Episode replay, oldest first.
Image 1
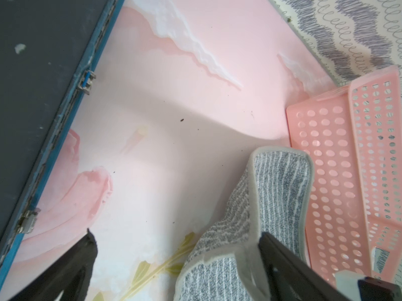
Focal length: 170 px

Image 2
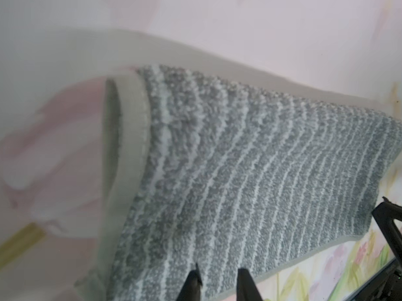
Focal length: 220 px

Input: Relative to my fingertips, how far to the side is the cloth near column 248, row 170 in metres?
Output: right 0.015
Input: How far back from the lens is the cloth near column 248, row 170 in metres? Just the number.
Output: 0.118
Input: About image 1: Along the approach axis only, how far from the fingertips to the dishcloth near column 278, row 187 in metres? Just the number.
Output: 0.123
